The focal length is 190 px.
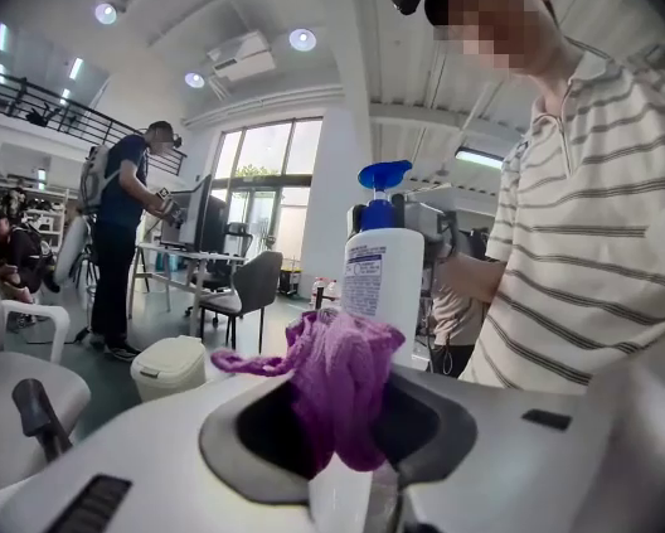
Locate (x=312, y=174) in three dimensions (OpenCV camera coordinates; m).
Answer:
(-0.409, -1.958, 3.825)

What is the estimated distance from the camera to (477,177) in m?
2.71

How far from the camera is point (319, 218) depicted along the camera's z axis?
3.79 meters

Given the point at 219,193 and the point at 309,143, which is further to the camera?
the point at 219,193

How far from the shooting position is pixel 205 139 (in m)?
4.48

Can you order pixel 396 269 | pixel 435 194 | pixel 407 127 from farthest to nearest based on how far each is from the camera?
1. pixel 407 127
2. pixel 435 194
3. pixel 396 269

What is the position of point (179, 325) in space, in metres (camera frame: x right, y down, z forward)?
(-1.523, 0.585, 1.544)

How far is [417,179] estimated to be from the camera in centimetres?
336.2

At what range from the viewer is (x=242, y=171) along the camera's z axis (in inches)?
183.72

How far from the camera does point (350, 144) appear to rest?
360.9cm

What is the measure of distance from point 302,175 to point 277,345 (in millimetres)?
3867

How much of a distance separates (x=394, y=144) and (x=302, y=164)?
8.201 ft

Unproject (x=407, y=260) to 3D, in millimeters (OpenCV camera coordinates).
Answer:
(43, -4, 107)

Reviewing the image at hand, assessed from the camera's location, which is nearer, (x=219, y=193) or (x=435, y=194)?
(x=435, y=194)

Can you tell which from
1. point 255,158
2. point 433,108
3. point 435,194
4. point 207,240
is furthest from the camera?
point 255,158

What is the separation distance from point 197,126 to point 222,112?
1217mm

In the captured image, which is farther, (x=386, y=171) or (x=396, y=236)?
(x=386, y=171)

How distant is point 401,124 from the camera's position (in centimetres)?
175.7

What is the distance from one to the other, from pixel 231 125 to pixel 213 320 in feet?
18.57

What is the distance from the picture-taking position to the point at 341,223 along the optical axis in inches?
145.06

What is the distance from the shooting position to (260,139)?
179.84 inches

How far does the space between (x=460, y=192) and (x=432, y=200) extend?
158.33 inches

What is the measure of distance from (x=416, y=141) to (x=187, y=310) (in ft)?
11.99
